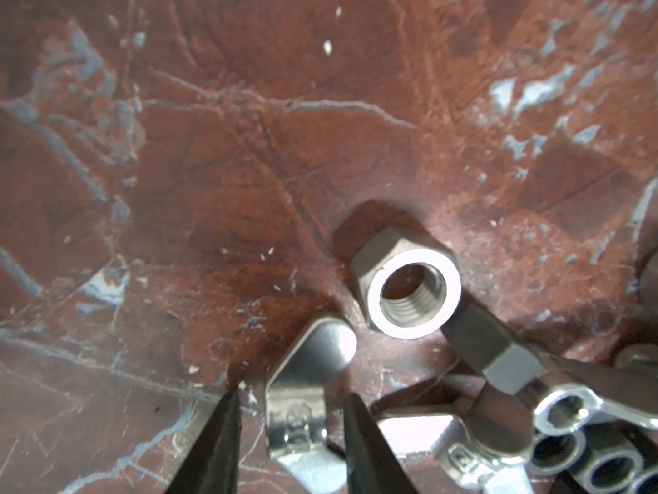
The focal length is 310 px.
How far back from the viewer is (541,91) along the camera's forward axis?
77mm

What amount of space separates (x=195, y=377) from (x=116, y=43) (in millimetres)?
83

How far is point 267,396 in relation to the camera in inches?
3.33

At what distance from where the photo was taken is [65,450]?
3.60 inches

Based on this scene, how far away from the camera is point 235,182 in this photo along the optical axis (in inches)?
2.83

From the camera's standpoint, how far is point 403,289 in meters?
0.089

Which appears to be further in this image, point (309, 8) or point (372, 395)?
point (372, 395)

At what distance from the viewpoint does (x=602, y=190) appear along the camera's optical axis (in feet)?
0.293

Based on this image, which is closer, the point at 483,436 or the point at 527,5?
the point at 527,5

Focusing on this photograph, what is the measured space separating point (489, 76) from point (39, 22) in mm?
97

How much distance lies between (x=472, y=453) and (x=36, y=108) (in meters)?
0.137

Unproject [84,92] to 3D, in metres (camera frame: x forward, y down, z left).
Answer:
(0.060, -0.031, 0.053)

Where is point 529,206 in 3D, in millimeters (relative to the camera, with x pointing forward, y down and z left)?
(87, -10, -53)

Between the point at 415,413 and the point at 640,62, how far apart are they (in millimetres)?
102

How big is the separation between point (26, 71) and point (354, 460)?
0.375ft

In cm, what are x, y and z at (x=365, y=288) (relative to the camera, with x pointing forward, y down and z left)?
(7.5, 0.9, -0.8)

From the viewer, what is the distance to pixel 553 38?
0.073 meters

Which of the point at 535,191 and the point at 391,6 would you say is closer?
the point at 391,6

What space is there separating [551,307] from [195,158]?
0.359 ft

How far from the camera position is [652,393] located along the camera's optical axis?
0.093 metres

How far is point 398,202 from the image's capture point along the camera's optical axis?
81 mm
